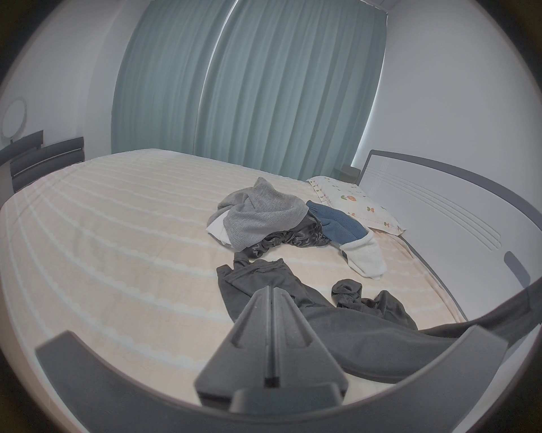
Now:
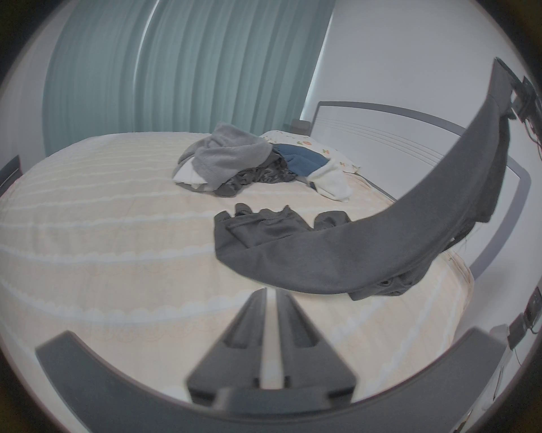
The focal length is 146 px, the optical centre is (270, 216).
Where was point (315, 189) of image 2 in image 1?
[346, 260]
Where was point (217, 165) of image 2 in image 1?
[244, 230]
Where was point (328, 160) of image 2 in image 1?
[365, 232]
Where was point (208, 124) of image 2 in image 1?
[261, 160]
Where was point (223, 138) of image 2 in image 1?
[258, 199]
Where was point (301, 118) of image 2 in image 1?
[352, 165]
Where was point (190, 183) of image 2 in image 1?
[219, 239]
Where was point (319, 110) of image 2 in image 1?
[371, 159]
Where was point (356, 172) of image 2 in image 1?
[400, 235]
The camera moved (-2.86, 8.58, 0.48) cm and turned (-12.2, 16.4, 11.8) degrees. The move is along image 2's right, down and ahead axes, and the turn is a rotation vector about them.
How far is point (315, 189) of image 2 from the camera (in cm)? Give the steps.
Same point in image 1: (346, 260)
Lens distortion: too large to triangulate
Depth by eye ≈ 45.3 cm
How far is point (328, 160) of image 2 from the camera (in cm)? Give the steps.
Same point in image 1: (365, 232)
Lens distortion: too large to triangulate
Depth by eye ≈ 40.4 cm
